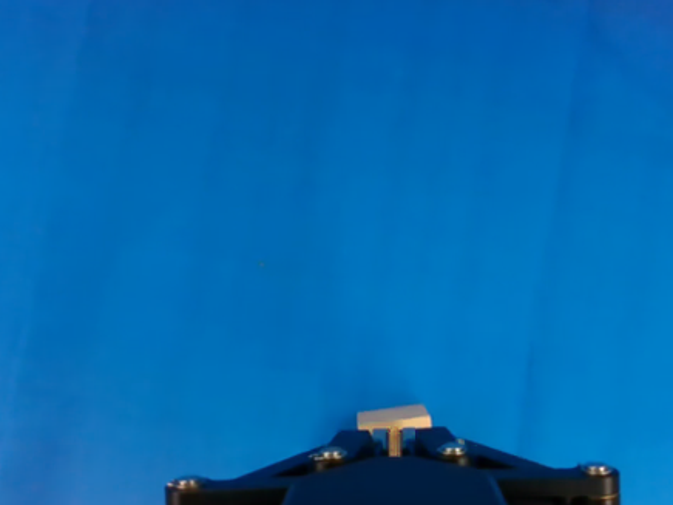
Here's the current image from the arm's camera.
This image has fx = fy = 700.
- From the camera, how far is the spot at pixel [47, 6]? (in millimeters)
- I'd estimate 317 millimeters.
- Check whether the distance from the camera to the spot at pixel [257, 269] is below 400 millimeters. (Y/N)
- Y
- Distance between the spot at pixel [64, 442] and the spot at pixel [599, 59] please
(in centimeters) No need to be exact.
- roughly 29 centimeters
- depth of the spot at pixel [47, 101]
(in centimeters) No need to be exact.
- Estimated at 31 centimeters.
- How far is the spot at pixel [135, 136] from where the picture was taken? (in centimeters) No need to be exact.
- It's 31 centimeters away.
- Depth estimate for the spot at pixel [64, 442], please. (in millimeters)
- It's about 304 millimeters away.
